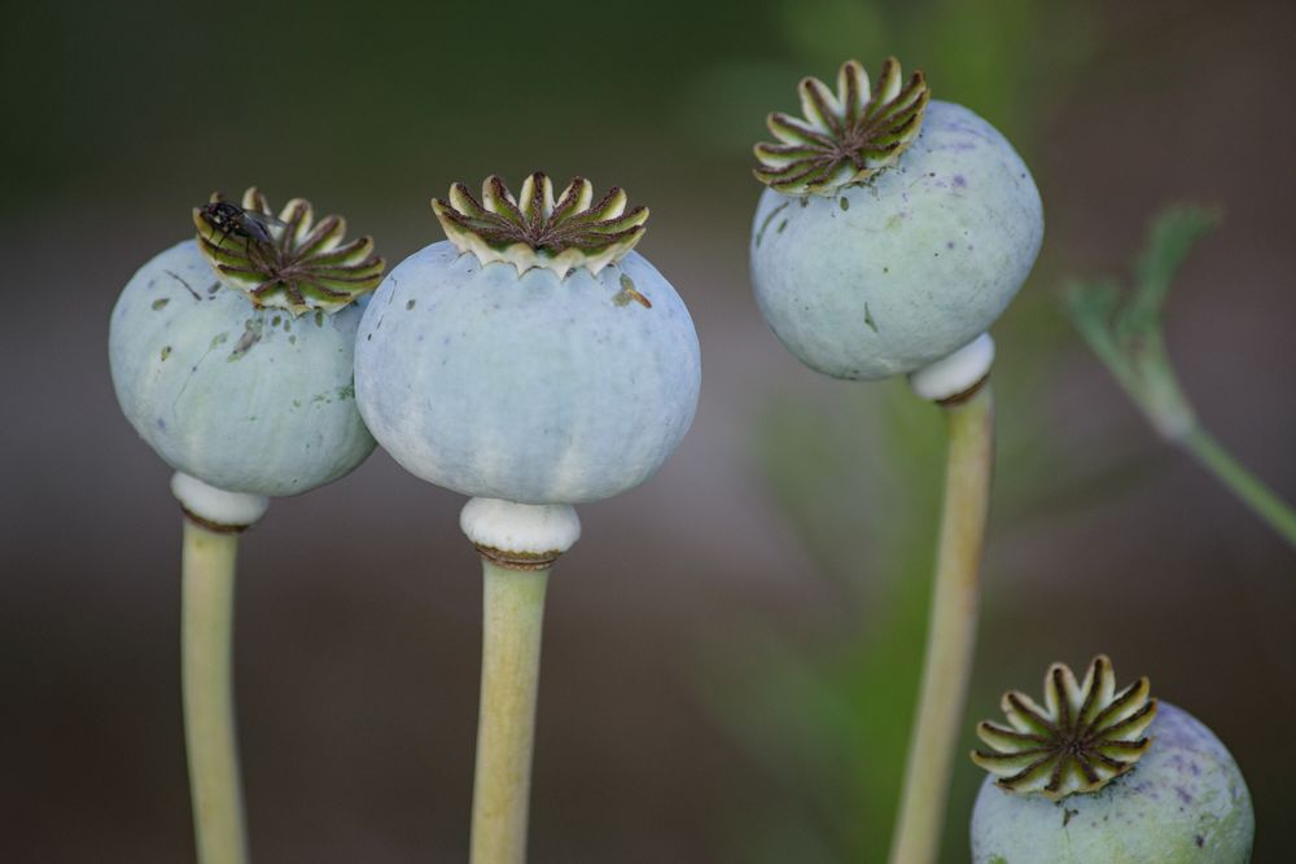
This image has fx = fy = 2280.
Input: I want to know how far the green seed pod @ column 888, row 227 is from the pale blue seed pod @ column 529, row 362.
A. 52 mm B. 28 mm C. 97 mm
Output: A.
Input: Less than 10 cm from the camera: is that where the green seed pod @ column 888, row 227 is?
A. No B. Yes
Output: A.
